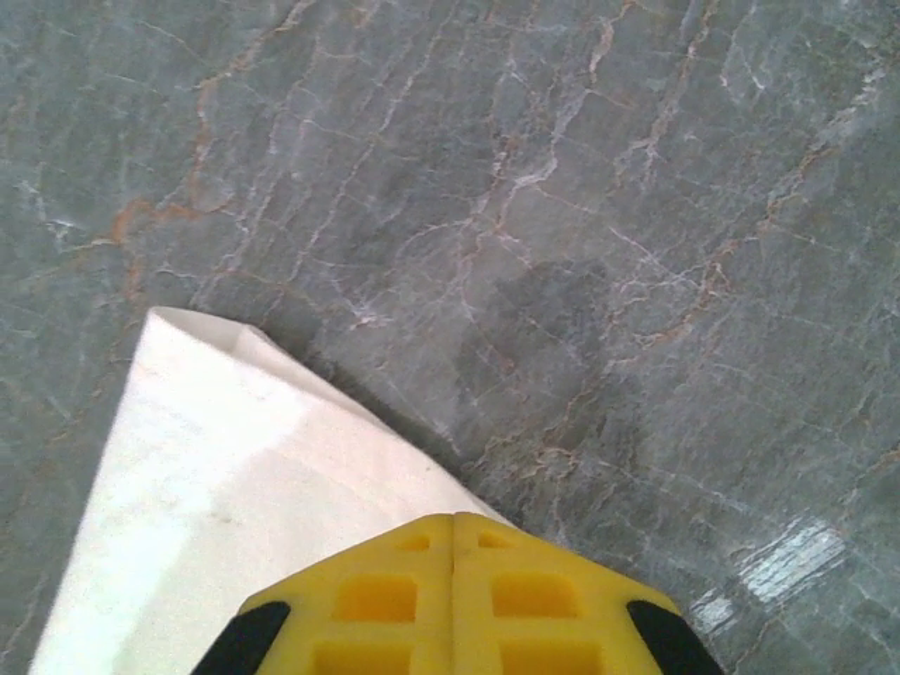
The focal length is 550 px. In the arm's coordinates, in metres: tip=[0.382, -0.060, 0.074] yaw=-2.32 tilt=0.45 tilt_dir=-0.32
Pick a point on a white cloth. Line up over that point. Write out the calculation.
White cloth: at (245, 471)
Where the gripper would land: (500, 451)
Gap right in the picture ≈ -0.072 m
Gap up in the picture ≈ -0.007 m
Picture right, in the arm's axes = (cos(yaw), sin(yaw)) = (cos(-2.32), sin(-2.32)) = (-0.681, -0.732)
Picture up, in the arm's axes = (-sin(yaw), cos(yaw)) = (0.732, -0.681)
Move = gap right × picture right + gap up × picture up = -0.072 × (-0.681, -0.732) + (-0.007) × (0.732, -0.681) = (0.044, 0.057) m
Target = tip + move = (0.382, -0.060) + (0.044, 0.057) = (0.426, -0.003) m
Distance to move = √(0.044² + 0.057²) = 0.072 m
Lined up already (within 0.02 m)? 0.072 ≥ 0.02, so no
